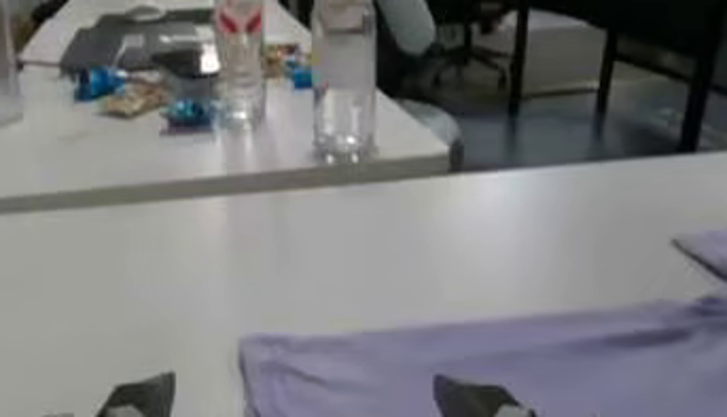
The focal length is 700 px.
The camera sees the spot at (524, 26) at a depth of 3296 millimeters.
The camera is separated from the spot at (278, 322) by 470 millimeters.
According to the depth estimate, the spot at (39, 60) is 1229 millimeters from the camera.
